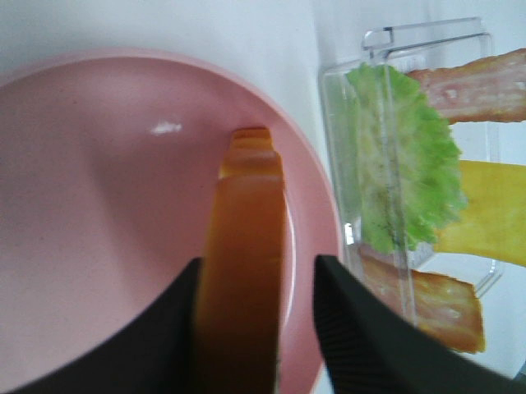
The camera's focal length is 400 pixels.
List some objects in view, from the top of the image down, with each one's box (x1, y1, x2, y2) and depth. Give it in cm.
clear plastic container: [321, 18, 504, 322]; 27.2 cm
pink plate: [0, 48, 339, 394]; 16.7 cm
bacon strip: [408, 48, 526, 124]; 29.1 cm
green lettuce leaf: [346, 63, 467, 253]; 21.7 cm
yellow cheese slice: [434, 161, 526, 266]; 32.0 cm
bacon strip: [359, 245, 485, 353]; 23.0 cm

